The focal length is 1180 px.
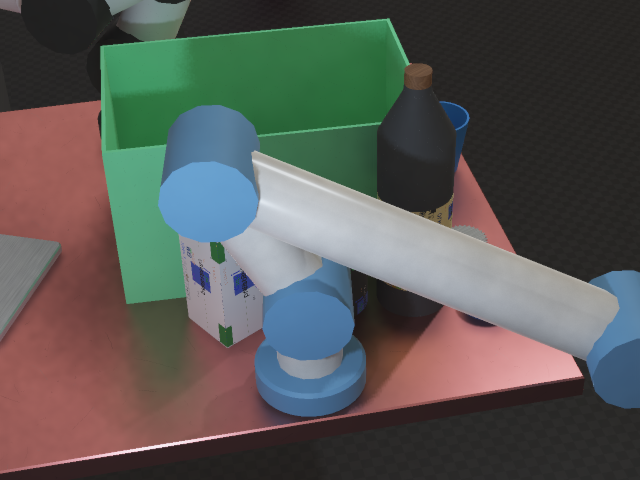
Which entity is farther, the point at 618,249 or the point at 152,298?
the point at 618,249

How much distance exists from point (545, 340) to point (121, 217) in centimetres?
51.4

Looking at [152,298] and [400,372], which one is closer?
[400,372]

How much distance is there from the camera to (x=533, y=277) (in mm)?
1150

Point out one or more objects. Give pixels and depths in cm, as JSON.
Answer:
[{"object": "bottle", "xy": [416, 170], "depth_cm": 128.6}]

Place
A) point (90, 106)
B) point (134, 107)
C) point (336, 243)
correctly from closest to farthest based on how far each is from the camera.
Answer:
point (336, 243)
point (134, 107)
point (90, 106)

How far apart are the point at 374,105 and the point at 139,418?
581 millimetres

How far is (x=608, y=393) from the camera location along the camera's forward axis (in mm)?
1160

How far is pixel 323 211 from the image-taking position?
1131mm

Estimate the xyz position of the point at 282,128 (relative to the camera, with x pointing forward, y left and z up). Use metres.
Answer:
(1.631, 0.052, 0.155)

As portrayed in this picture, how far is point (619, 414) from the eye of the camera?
2190 millimetres

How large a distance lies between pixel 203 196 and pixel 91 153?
65.4cm

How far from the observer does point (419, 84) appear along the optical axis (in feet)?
4.12

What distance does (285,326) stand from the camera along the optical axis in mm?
1215

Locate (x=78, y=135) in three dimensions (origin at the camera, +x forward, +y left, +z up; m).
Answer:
(1.764, 0.362, 0.157)

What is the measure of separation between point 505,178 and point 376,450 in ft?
3.06

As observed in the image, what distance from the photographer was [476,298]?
1.15 m

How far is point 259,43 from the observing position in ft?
5.08
